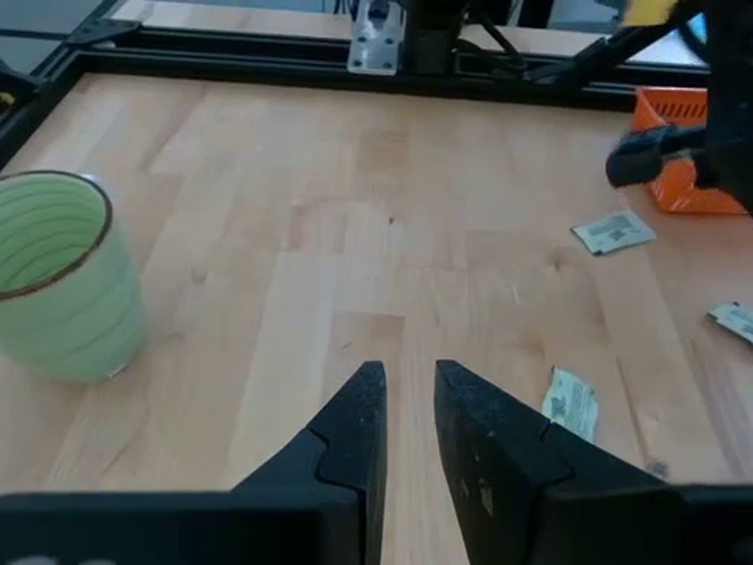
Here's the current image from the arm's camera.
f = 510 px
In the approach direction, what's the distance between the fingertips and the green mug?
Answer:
~175 mm
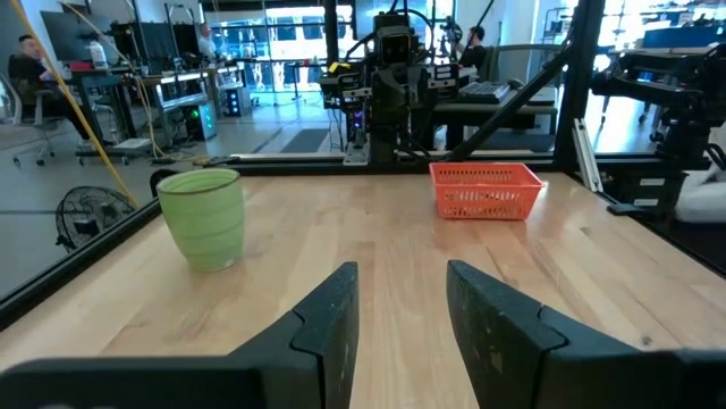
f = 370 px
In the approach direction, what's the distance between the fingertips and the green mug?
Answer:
~262 mm
